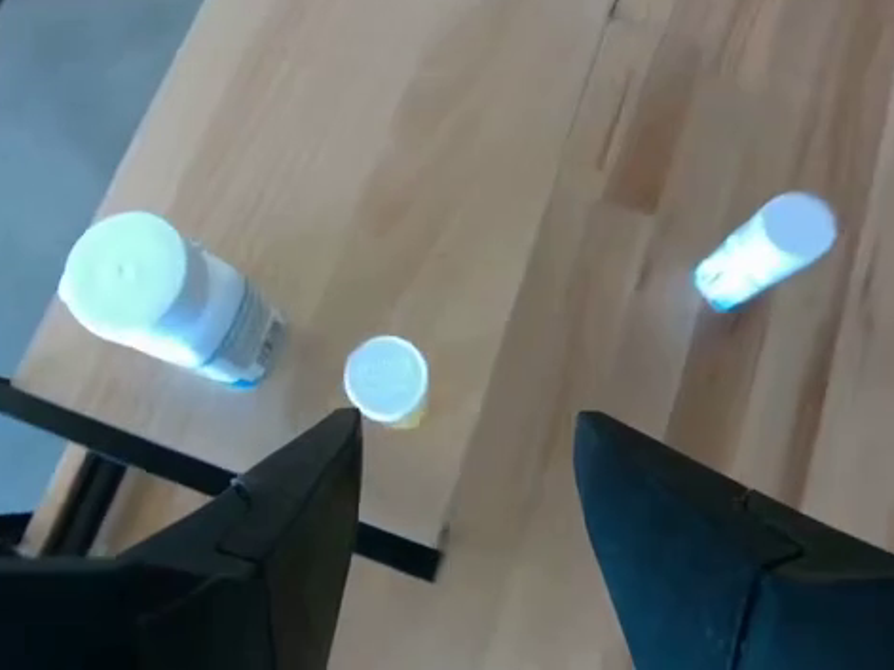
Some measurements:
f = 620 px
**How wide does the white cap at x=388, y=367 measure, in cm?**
2.6 cm

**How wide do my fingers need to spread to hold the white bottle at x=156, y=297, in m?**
0.037 m

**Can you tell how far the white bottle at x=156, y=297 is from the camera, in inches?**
7.1 in

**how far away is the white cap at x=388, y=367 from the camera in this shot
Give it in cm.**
19.2 cm

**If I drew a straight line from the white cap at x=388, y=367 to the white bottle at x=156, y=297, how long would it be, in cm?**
7.1 cm

